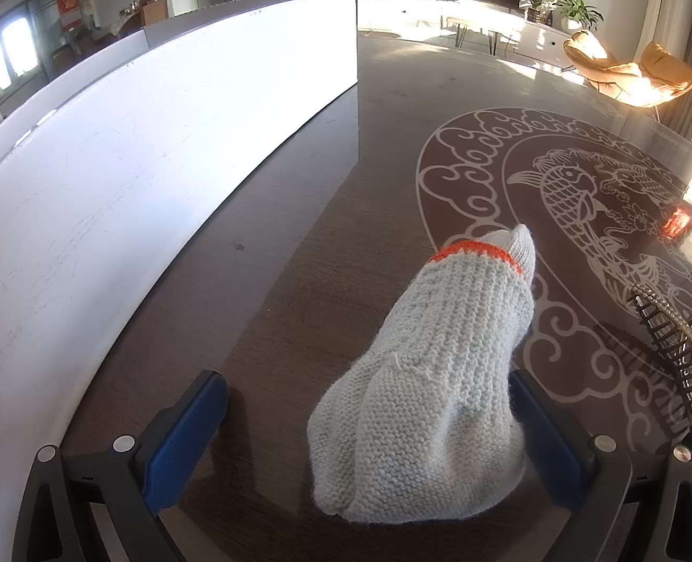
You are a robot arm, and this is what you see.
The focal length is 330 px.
Check if the spot at pixel (299, 416) is closer to camera than the spot at pixel (404, 181). Format: JSON
=> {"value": true}
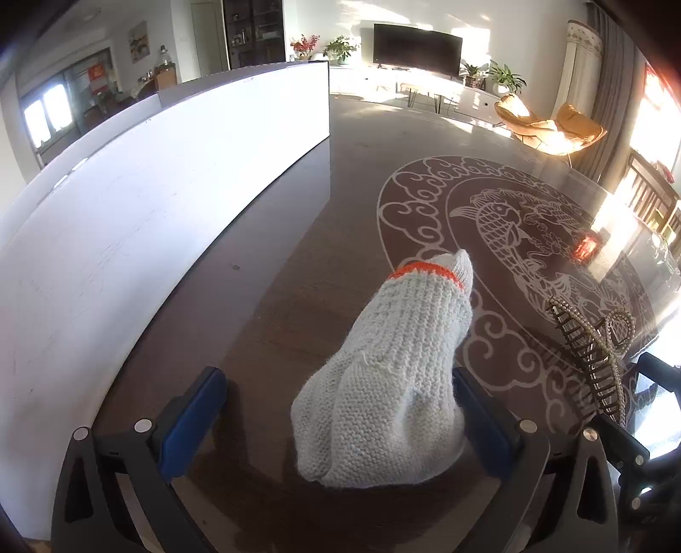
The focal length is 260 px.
Check if the spot at pixel (309, 290) is closer to camera than the spot at pixel (407, 394). Format: JSON
=> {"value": false}
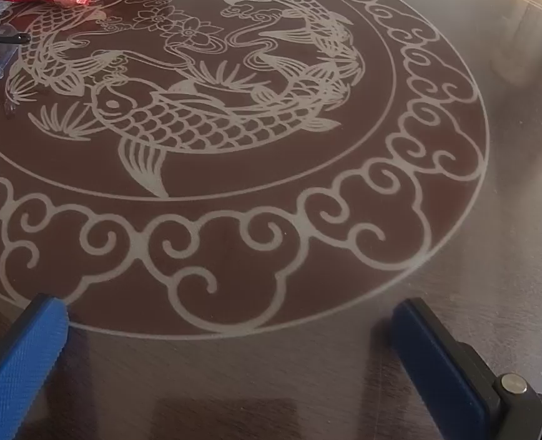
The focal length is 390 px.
Check if the spot at pixel (534, 231) is closer to camera than the spot at pixel (495, 133). Format: JSON
=> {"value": true}
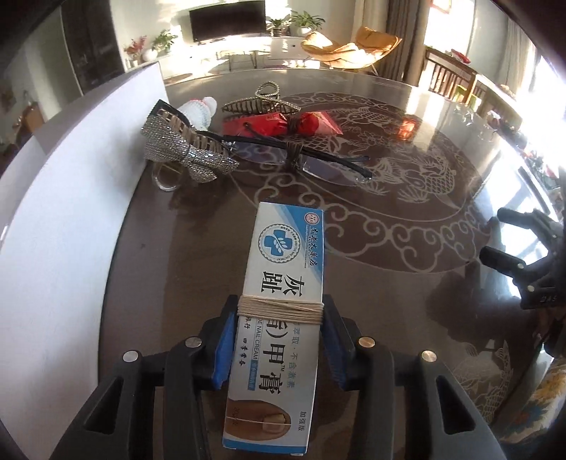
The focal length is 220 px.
Check if the spot at pixel (259, 266) is closer to camera than the spot at pixel (143, 247). Format: JSON
=> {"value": true}
